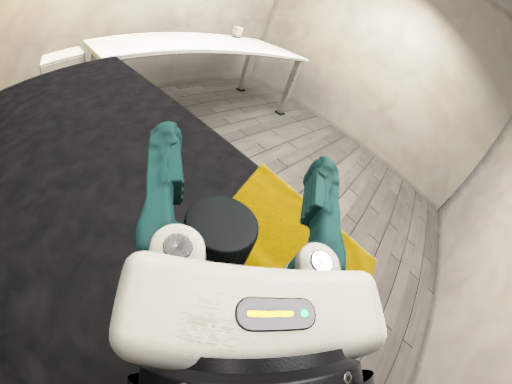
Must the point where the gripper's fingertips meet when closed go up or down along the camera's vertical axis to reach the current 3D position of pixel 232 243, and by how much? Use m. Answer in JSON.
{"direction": "down", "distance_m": 0.042}

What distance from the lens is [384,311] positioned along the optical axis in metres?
1.055

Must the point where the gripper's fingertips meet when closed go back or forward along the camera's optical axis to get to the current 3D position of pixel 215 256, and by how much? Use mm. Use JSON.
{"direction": "back", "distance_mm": 41}

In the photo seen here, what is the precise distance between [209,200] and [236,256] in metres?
0.029

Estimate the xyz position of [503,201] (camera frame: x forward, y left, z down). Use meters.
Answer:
(0.934, -1.960, 0.075)

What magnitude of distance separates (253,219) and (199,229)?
0.081 ft

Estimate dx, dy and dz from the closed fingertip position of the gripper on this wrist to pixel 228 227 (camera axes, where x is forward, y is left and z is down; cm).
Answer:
(-3.3, 0.6, 3.6)

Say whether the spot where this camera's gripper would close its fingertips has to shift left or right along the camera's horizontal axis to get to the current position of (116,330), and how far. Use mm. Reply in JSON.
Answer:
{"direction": "left", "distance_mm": 23}

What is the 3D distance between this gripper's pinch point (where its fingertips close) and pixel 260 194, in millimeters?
262

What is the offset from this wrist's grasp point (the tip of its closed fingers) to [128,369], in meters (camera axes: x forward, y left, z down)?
(0.028, 0.129, 0.208)

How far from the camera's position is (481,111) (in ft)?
4.481

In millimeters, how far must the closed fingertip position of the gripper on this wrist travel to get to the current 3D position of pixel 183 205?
232

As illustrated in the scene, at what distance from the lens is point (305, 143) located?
2165mm

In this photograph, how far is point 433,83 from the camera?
1665mm

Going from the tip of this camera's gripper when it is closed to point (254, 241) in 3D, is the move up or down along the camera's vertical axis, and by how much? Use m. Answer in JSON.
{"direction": "down", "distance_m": 0.042}

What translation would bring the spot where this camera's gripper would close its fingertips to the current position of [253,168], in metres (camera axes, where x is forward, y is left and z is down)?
(0.311, 0.000, -0.025)

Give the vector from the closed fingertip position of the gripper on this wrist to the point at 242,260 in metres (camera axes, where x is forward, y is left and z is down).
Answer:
(-0.031, 0.001, 0.051)

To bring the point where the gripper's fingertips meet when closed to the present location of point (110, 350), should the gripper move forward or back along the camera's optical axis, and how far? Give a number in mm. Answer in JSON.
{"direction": "forward", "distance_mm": 35}

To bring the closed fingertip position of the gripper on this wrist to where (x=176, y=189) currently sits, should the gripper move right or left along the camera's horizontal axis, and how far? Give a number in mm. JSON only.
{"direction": "left", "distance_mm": 28}

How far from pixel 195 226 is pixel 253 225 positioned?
2.5cm
